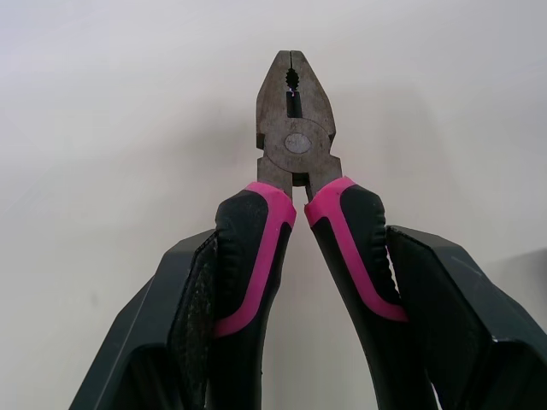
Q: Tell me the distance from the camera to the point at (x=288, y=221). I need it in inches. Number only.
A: 3.5
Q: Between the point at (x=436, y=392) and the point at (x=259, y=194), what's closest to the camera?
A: point at (x=436, y=392)
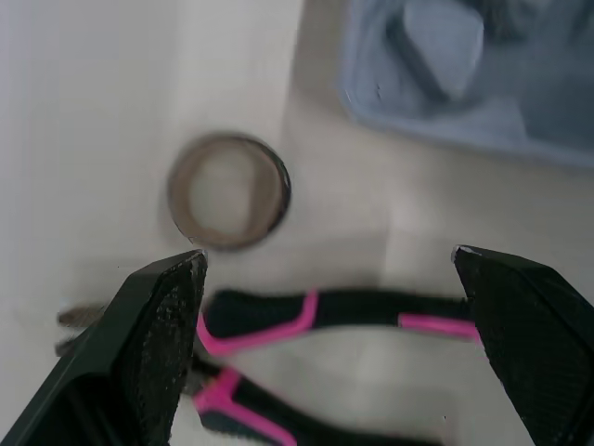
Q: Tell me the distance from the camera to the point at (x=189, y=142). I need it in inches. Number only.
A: 5.3
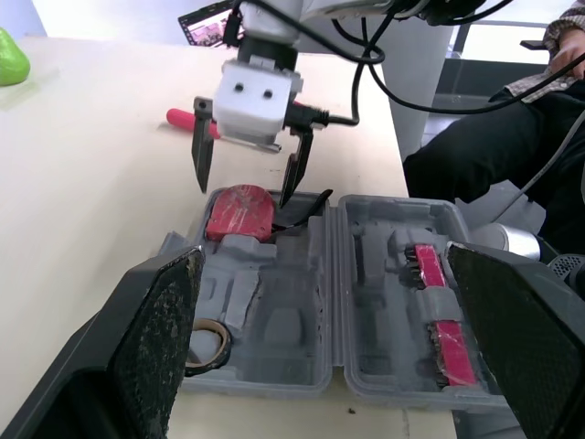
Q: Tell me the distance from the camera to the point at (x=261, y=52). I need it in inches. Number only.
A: 10.6
